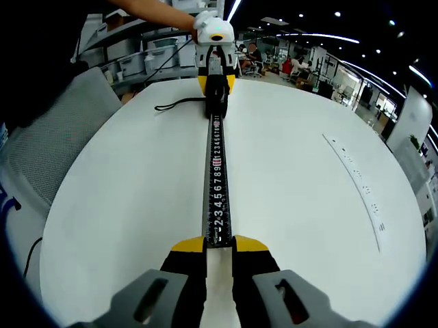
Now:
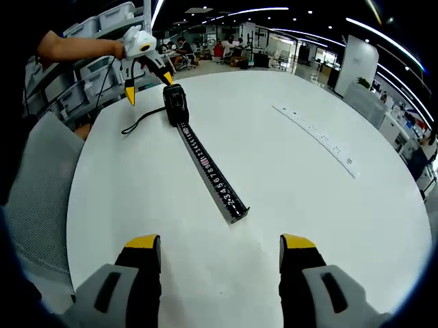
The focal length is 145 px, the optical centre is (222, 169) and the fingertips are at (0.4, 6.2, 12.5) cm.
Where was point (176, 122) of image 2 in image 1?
[210, 113]
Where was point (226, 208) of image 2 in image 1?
[209, 226]
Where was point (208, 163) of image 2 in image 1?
[219, 165]
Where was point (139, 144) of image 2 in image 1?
[168, 125]
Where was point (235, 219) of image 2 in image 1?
[212, 244]
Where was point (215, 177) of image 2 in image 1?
[219, 184]
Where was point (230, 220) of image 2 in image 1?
[206, 244]
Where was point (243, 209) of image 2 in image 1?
[227, 239]
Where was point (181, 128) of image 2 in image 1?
[213, 120]
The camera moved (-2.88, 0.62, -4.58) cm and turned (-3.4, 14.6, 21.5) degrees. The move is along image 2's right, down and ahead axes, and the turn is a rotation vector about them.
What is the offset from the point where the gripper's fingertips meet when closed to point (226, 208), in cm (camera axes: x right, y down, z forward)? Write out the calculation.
Same point in image 1: (209, 226)
Lens distortion: small
Corrected for the turn = (209, 226) rotated by (3.4, -14.6, -21.5) degrees = (193, 226)
Shift in x = 193 − 226 = -33 px
Pixels from centre = 193 − 222 = -29 px
Depth = (focal length × move right − pixels from centre × move ahead) ÷ shift = (145 × (-2.88) − (-29) × (-4.58)) ÷ (-33) = (-417.6 − 132.82) ÷ (-33) = -550.42 ÷ (-33) = 16.7 cm
Right of the camera ≈ 0.6 cm
Down from the camera ≈ 4.6 cm
Offset = (right, down, depth) − fingertips = (0.6, 4.6, 16.7) − (0.4, 6.2, 12.5) = (0.2, -1.6, 4.2) cm
Between the fingers? no
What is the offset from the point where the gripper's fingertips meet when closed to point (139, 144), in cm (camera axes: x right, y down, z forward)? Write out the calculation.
Same point in image 1: (168, 125)
Lens distortion: too large to triangulate
Depth by eye ≈ 27.3 cm
Right of the camera ≈ -17.7 cm
Down from the camera ≈ -5.4 cm
Offset = (right, down, depth) − fingertips = (-17.7, -5.4, 27.3) − (0.4, 6.2, 12.5) = (-18.1, -11.6, 14.8) cm
Between the fingers? no
